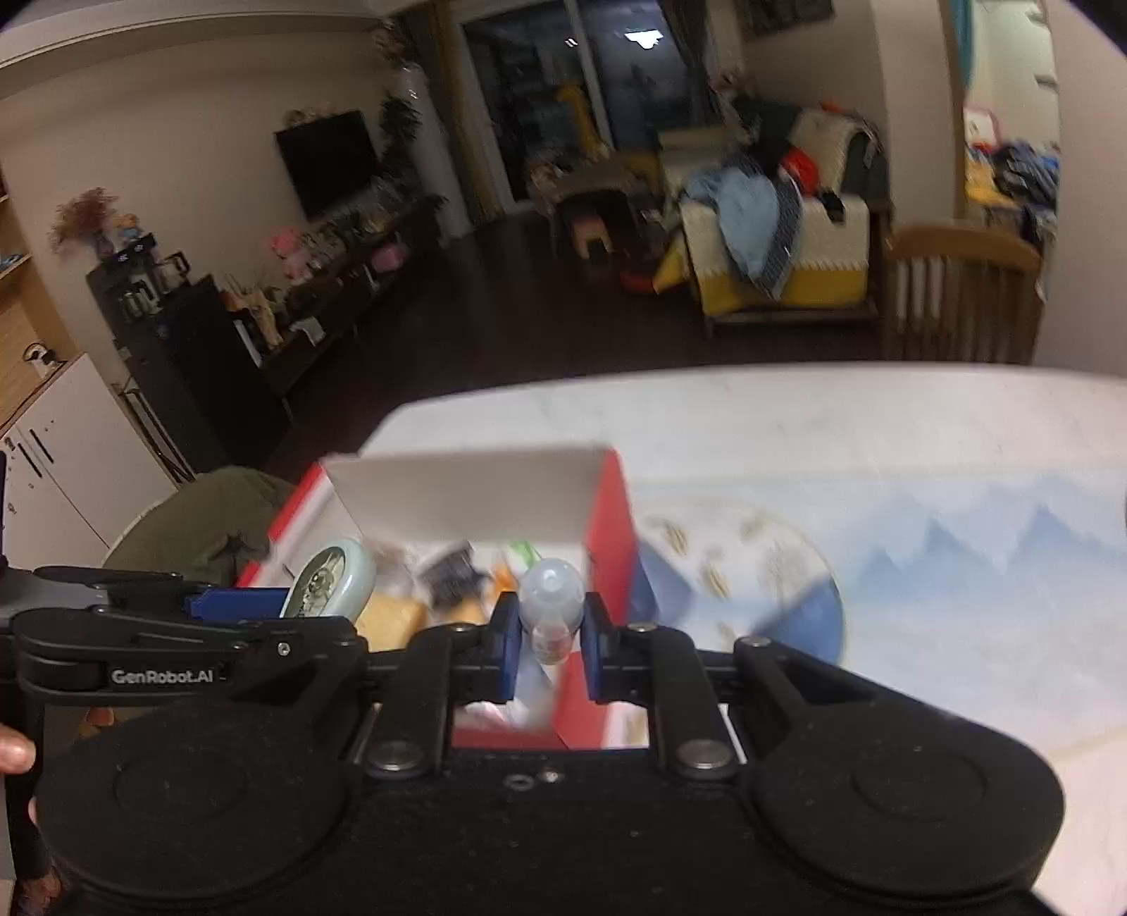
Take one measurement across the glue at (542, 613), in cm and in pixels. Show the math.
True size ≈ 1.5 cm
Edge pixels: (520, 613), (582, 613)
Size in pixels = 582 - 520 = 62 px
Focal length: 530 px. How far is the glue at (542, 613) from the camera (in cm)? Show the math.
Depth = focal length · true size / size in pixels = 530 · 1.5 / 62 = 12.8 cm
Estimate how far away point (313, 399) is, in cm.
253.3
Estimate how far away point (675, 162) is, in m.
3.228
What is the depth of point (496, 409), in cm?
64.2
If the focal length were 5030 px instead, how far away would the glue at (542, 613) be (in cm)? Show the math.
Depth = focal length · true size / size in pixels = 5030 · 1.5 / 62 = 121.7 cm
